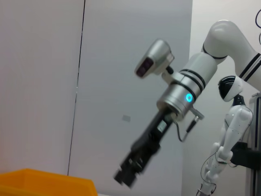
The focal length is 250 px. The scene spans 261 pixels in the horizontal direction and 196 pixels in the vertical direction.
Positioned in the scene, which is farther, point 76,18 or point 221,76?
point 221,76

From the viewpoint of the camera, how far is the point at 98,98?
904mm

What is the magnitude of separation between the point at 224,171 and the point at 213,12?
1.533 metres

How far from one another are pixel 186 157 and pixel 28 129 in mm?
1992

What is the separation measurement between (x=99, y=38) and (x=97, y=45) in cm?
2.7

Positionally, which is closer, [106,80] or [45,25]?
[45,25]

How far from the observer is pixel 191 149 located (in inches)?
94.94

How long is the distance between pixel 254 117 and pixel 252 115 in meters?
0.096

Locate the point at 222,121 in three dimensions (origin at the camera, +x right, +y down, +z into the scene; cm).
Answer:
(91.2, 21.1, 240.1)

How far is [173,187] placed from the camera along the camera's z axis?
2.731ft

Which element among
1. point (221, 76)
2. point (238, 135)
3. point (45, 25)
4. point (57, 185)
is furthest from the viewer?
point (221, 76)

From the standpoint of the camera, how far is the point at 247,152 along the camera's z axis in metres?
2.000

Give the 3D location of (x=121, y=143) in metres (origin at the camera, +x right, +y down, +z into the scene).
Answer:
(-0.023, 0.158, 0.876)

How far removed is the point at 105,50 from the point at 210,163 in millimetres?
1438

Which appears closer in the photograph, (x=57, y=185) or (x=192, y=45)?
(x=57, y=185)

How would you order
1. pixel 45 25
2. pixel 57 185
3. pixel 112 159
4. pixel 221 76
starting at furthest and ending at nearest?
pixel 221 76
pixel 112 159
pixel 45 25
pixel 57 185

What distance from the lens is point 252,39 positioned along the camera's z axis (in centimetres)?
243.4

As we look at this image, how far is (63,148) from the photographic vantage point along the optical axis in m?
0.857

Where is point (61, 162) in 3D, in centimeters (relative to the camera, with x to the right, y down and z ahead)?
(-22.5, 21.5, 84.4)

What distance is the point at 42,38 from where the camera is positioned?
0.703 meters

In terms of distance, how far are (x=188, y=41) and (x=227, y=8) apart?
190.3 centimetres

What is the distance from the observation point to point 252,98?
2121mm

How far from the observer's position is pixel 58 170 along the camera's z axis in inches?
32.86
